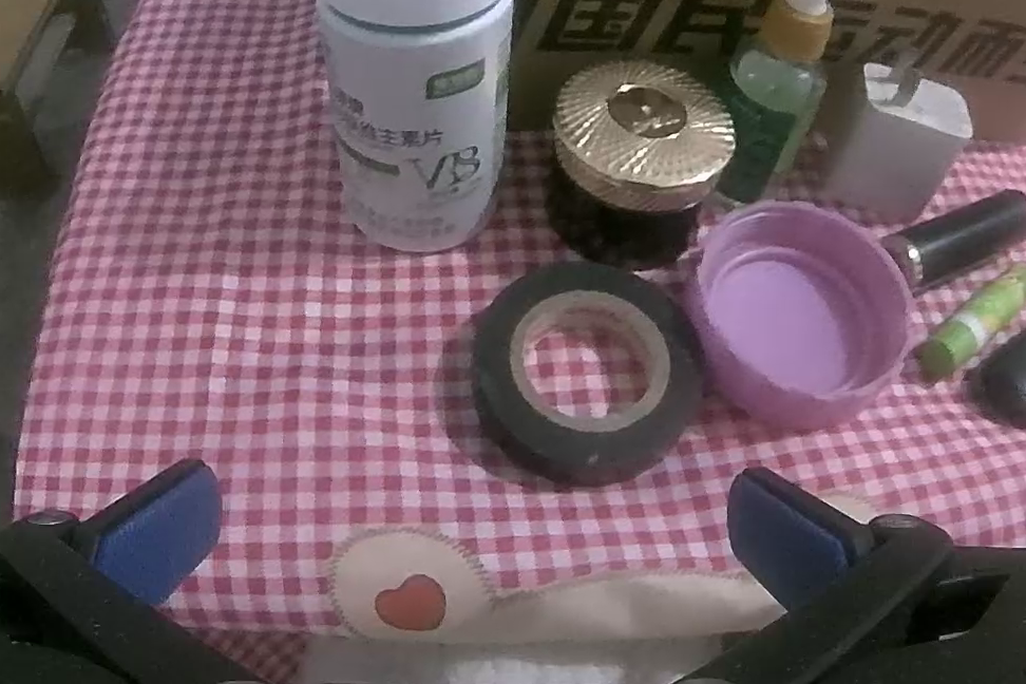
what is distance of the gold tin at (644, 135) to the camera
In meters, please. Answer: Approx. 0.237 meters.
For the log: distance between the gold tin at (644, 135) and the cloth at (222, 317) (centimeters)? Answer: Approx. 14.2 centimeters.
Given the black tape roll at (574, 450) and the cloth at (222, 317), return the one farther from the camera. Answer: The cloth.
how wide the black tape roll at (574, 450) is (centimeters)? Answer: Approx. 6.4 centimeters.
